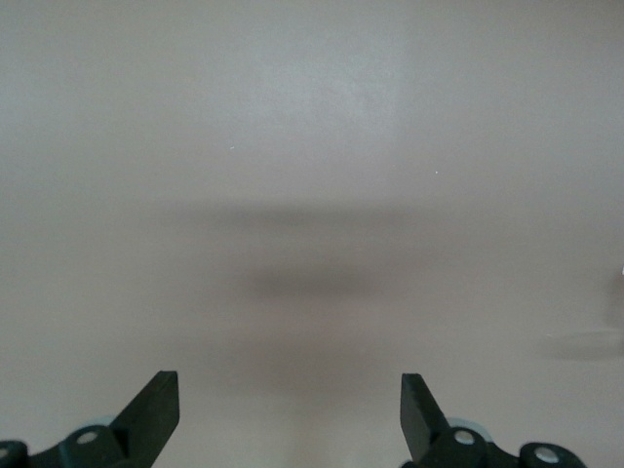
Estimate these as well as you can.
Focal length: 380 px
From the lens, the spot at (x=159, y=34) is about 47cm away.
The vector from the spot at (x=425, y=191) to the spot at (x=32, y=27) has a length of 54cm.
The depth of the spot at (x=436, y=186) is 52cm.
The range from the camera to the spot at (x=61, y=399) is 61cm.
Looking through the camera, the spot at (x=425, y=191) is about 52cm away.
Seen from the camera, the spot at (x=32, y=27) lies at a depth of 47cm.
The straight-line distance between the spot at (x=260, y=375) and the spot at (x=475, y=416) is 36cm.
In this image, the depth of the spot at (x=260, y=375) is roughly 59cm.
